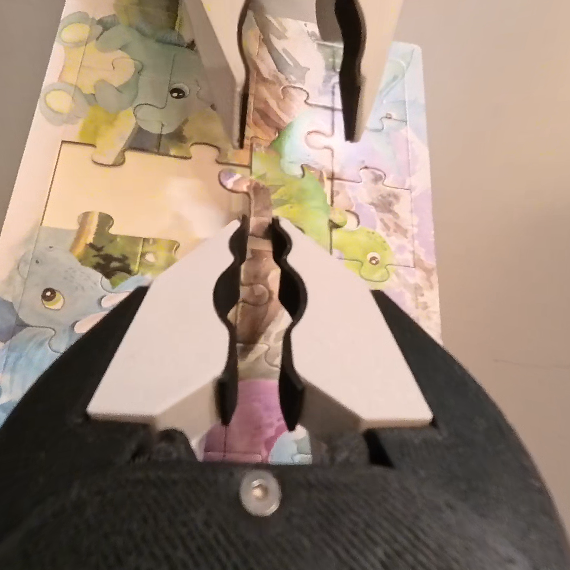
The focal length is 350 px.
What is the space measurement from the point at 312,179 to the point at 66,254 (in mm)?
129

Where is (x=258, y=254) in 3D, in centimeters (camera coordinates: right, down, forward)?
(-1.4, -1.6, 17.4)

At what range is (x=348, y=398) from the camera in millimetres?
70

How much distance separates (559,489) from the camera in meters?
0.19

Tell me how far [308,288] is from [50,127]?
0.528 ft

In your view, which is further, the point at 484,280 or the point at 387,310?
the point at 484,280

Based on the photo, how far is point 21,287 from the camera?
5.82 inches

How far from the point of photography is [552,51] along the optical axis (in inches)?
9.77

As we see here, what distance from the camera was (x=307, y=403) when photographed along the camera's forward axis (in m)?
0.07

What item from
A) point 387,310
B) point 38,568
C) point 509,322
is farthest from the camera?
point 509,322

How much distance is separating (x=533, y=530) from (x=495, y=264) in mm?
178

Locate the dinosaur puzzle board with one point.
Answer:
(26, 240)

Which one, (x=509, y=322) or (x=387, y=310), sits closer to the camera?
(x=387, y=310)

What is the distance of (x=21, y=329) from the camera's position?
14.6 cm

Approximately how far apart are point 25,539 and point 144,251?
13.0cm

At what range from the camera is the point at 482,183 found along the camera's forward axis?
0.702ft

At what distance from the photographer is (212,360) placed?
2.95 inches

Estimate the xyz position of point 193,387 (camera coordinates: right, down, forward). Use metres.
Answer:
(-0.018, 0.020, 0.070)
